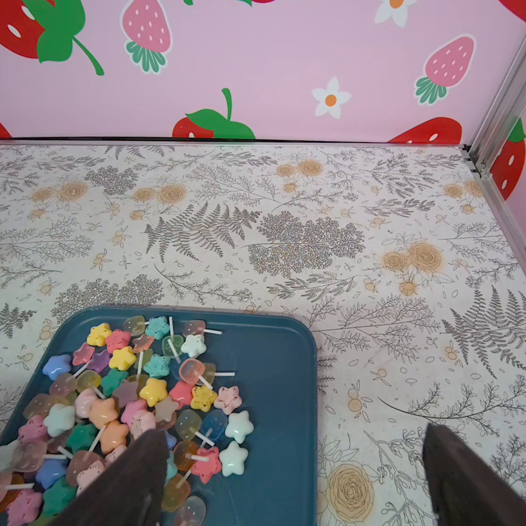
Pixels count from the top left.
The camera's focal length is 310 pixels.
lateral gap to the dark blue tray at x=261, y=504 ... Left by 2.8 centimetres.
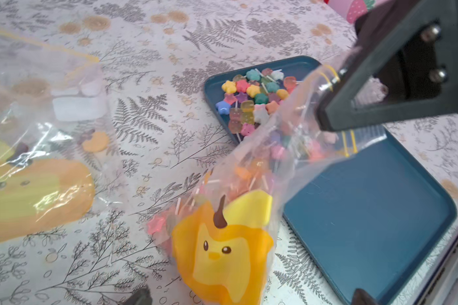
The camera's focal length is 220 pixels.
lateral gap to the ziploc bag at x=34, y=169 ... Left by 23.5 centimetres.
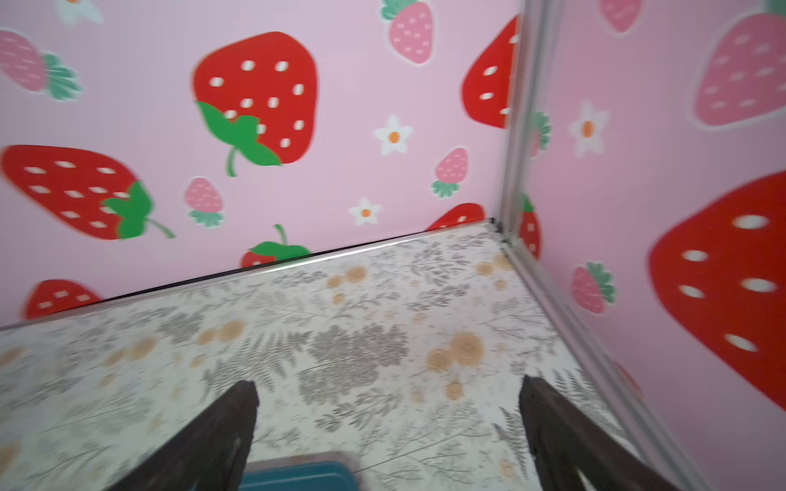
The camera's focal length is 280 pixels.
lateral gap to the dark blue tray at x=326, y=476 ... Left by 6.5 centimetres.
